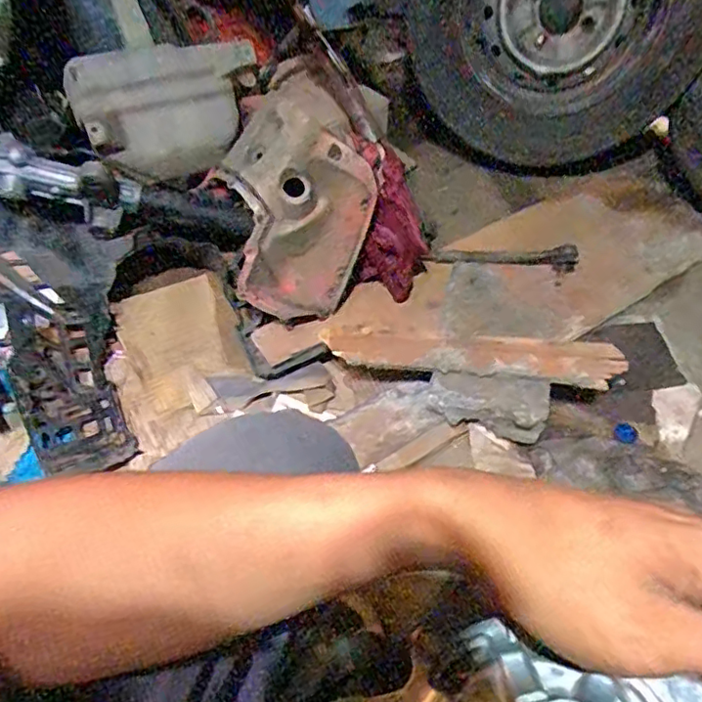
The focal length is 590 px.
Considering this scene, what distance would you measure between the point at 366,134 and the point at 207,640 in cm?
82.7

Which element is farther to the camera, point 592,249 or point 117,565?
point 592,249

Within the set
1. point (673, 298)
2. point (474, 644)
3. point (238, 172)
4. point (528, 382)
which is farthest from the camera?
point (673, 298)

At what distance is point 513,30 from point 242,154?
574mm

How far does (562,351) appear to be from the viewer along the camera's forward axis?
826mm

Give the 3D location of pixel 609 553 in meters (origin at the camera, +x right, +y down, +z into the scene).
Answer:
(0.089, 0.070, 0.202)

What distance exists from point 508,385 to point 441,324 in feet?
0.454

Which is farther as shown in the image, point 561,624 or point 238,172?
point 238,172

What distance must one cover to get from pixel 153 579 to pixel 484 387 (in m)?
0.615

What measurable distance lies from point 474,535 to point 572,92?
112.8 cm

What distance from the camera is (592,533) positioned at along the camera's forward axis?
20.8cm

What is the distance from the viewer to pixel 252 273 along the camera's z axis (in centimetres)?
89.0

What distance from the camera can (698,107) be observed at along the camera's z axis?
1.079 meters

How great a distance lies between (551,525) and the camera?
21.1cm

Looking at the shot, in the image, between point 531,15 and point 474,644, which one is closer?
point 474,644

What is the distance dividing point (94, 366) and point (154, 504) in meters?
0.673

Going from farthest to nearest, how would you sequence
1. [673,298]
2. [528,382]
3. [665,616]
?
[673,298] > [528,382] > [665,616]

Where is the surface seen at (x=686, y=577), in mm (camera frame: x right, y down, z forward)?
(115, 77, 200)

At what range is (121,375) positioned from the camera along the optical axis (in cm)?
86.3

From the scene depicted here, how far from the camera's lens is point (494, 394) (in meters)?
0.792

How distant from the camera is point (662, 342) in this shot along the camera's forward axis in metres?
0.959

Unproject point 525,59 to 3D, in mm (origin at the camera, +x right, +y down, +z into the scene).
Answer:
(323, -540, 1083)

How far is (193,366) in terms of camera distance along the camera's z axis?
2.921ft
